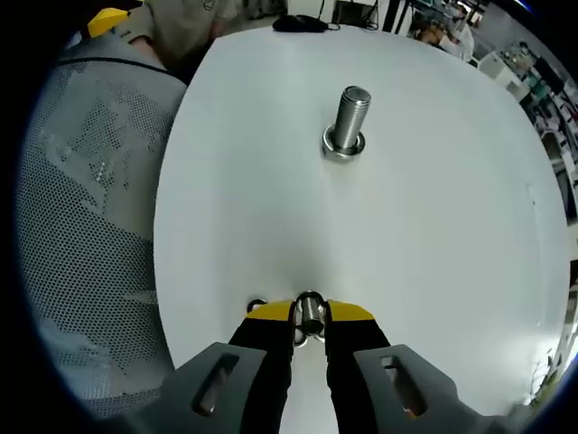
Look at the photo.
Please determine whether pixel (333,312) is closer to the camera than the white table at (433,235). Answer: yes
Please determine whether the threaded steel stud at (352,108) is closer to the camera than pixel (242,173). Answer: yes
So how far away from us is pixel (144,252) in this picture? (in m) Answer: 0.152 m
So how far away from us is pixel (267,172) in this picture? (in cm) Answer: 15.9 cm
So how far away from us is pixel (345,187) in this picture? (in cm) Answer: 15.4 cm
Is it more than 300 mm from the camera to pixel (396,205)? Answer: no
